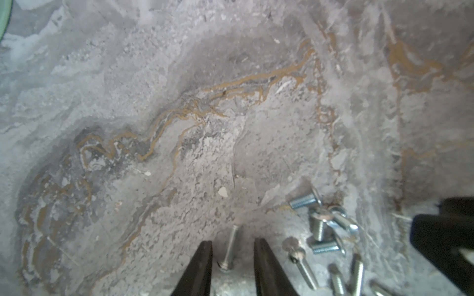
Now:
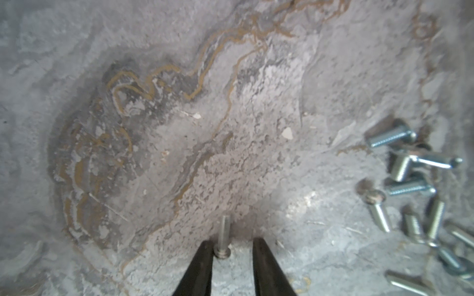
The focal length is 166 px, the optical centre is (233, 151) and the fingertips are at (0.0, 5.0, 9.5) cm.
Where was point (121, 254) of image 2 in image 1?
out of view
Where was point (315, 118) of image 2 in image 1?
[245, 180]
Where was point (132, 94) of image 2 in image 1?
[96, 153]
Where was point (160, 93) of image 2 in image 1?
[119, 154]
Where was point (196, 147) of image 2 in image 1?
[145, 199]
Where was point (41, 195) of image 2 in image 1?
[4, 236]
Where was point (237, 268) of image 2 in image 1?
out of view
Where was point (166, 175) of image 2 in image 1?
[117, 223]
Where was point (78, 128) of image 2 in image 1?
[48, 178]
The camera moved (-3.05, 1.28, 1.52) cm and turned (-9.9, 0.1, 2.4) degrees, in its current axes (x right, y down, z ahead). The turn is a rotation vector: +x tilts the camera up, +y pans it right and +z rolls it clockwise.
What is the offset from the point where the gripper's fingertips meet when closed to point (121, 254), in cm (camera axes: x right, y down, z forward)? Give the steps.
Match in image 1: out of view, so can't triangulate
Estimated depth ~ 9.4 cm
Right of the camera ~ -6.4 cm
Down from the camera ~ 5.5 cm
From the fingertips = (right, down, depth) - fingertips = (-6.4, 5.5, 9.4) - (0.0, 5.0, 9.5) = (-6.4, 0.5, -0.1) cm
Would the fingertips close on that exact spot? no
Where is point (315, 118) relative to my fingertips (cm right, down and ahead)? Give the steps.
Match in image 1: (245, 180)
Lens distortion: small
Without the rotation = (245, 180) rotated by (9.9, -0.1, -2.4) degrees = (245, 151)
Parallax in x = 245 - 315 = -70 px
Pixels from centre = 245 - 233 = 12 px
Depth = (focal length * move right - pixels from centre * move ahead) / parallax = (166 * (-3.05) - 12 * 1.52) / (-70) = (-506.3 - 18.24) / (-70) = -524.54 / (-70) = 7.5 cm
Right of the camera = (x - centre x) * depth / focal length = (315 - 233) * 7.5 / 166 = 3.7 cm
Down from the camera = (y - centre y) * depth / focal length = (118 - 151) * 7.5 / 166 = -1.5 cm
From the fingertips = (right, down, depth) - fingertips = (3.7, -1.5, 7.5) - (0.0, 5.0, 9.5) = (3.7, -6.5, -2.0) cm
Would the fingertips close on that exact spot? no
